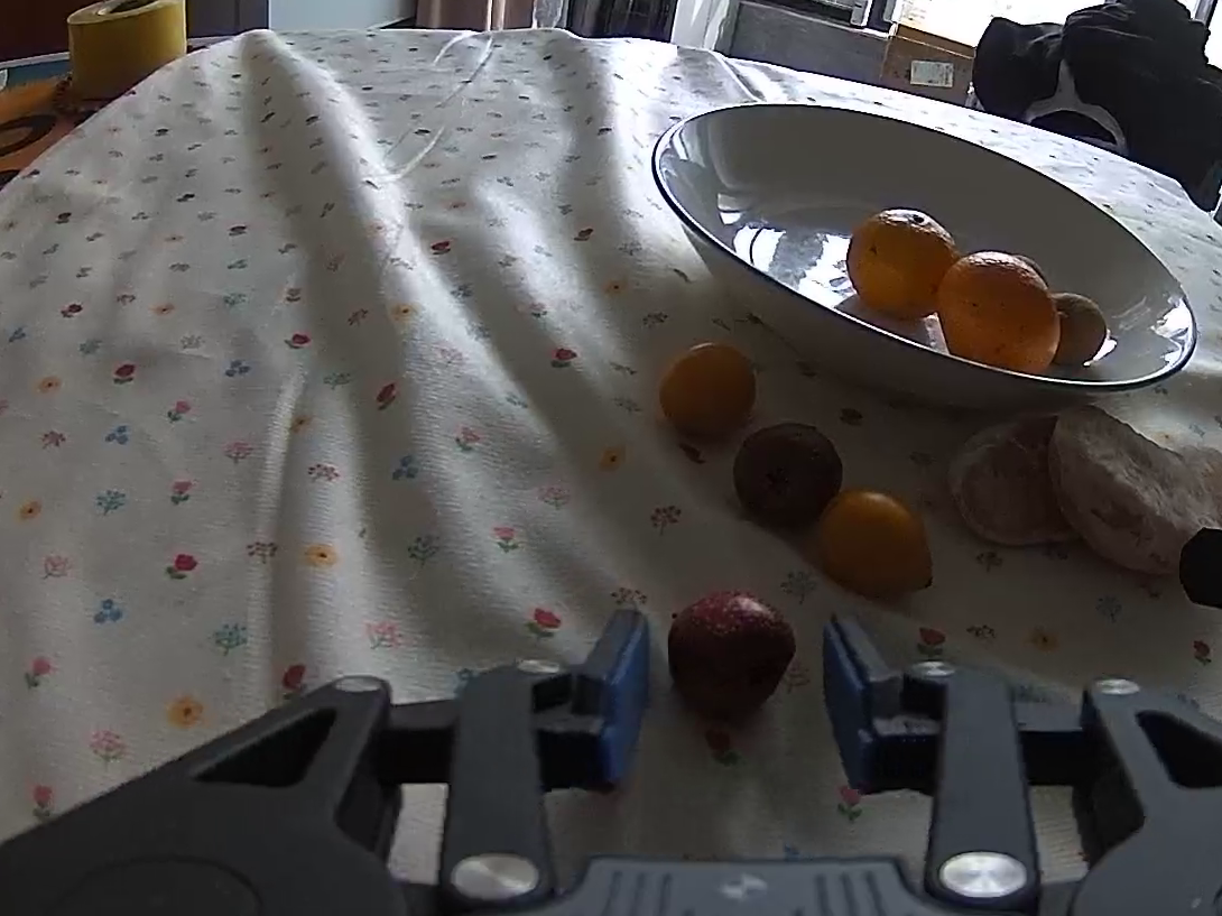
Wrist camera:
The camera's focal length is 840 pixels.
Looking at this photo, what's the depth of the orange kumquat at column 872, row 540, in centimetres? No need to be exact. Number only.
18
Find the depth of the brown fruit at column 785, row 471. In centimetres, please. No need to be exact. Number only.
20
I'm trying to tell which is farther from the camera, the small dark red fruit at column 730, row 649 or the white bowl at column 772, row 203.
white bowl
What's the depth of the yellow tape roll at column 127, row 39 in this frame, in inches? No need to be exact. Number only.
13
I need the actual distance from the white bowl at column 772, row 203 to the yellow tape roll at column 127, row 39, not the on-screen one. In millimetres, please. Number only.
387
